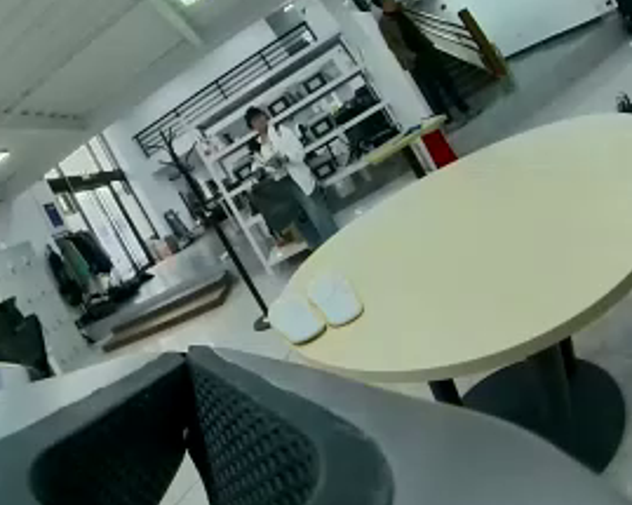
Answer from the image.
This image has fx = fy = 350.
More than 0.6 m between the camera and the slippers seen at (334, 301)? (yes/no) yes
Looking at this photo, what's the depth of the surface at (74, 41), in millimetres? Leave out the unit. 2219
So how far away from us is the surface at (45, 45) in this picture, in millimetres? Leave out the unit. 2016
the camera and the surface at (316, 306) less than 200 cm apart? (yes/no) yes
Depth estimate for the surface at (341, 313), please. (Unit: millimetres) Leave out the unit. 784
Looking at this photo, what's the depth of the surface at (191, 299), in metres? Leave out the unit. 4.218
